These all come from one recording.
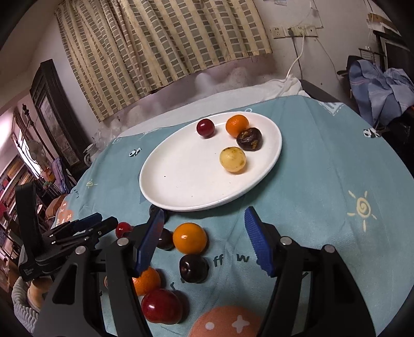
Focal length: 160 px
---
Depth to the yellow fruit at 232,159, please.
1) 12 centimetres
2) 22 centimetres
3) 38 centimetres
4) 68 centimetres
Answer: 2
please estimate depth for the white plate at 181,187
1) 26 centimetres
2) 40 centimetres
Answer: 1
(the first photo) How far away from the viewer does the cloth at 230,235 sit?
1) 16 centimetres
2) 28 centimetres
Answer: 1
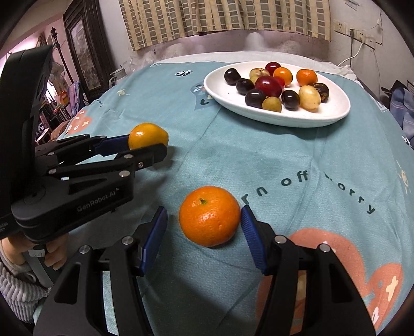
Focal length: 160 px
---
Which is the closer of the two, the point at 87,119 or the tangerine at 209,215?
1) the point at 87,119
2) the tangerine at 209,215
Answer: 2
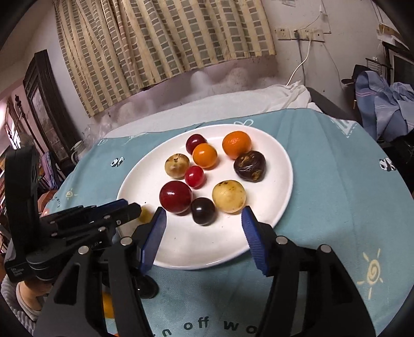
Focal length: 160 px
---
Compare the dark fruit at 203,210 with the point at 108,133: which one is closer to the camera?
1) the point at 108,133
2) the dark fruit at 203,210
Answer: 2
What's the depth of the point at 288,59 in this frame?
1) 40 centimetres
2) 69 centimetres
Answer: 2
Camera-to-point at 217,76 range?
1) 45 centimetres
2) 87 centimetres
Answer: 2
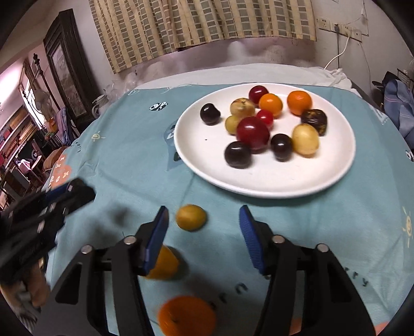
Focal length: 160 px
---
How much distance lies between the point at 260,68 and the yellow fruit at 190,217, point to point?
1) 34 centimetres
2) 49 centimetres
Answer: 2
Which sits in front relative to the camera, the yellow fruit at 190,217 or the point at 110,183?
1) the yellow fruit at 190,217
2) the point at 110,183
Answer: 1
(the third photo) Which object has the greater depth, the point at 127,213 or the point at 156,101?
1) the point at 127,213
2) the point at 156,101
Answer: 2
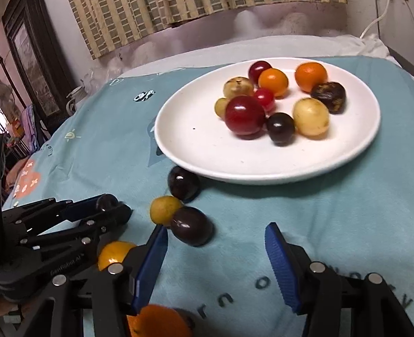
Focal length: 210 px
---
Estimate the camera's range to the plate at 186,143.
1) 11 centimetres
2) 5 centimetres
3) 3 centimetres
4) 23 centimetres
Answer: 4
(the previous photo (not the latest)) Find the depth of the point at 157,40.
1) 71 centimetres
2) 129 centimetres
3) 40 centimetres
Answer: 1
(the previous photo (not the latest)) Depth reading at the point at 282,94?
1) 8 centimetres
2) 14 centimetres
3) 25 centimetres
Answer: 3
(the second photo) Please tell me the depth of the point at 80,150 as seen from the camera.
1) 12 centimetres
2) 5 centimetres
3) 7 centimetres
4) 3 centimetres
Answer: 1
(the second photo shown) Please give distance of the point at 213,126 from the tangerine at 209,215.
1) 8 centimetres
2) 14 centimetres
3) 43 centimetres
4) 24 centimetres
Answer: 2
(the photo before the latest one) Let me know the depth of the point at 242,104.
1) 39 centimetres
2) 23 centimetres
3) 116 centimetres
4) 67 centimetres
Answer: 2
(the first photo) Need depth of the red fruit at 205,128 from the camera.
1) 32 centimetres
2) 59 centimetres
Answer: 1
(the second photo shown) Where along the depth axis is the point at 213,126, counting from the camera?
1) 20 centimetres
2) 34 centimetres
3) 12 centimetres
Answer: 1
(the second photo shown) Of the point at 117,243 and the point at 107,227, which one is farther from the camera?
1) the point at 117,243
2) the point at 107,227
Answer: 2
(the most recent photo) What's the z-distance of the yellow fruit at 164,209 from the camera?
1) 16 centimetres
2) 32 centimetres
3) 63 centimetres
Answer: 1
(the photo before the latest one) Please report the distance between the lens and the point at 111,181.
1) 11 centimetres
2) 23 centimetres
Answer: 2
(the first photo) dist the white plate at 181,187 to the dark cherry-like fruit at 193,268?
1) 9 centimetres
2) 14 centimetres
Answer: 2
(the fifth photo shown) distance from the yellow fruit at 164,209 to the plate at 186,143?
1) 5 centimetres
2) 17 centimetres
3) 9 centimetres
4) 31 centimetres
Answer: 3
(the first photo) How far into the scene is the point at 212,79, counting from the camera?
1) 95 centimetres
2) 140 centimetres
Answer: 1
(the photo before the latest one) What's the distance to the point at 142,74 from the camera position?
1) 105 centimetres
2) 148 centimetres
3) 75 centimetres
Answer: 1
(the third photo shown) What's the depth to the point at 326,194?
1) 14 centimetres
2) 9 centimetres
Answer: 1
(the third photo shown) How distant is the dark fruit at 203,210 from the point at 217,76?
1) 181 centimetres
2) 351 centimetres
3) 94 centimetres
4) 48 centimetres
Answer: 3
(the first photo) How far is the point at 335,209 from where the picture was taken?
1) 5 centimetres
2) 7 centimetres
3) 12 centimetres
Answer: 3
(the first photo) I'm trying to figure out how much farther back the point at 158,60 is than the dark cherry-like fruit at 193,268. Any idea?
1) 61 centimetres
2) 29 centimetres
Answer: 1
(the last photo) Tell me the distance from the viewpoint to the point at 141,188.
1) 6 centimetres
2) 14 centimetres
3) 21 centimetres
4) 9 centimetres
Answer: 3
